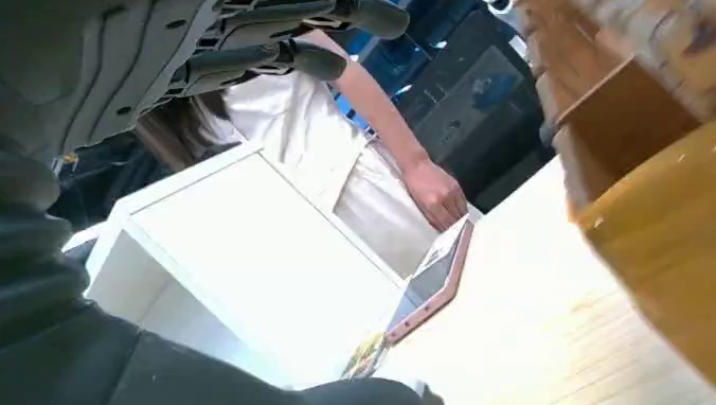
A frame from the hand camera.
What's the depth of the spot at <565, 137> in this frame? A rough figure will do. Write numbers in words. Four inches
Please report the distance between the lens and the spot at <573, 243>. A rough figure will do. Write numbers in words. Ten inches
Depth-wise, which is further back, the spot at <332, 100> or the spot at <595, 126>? The spot at <332, 100>
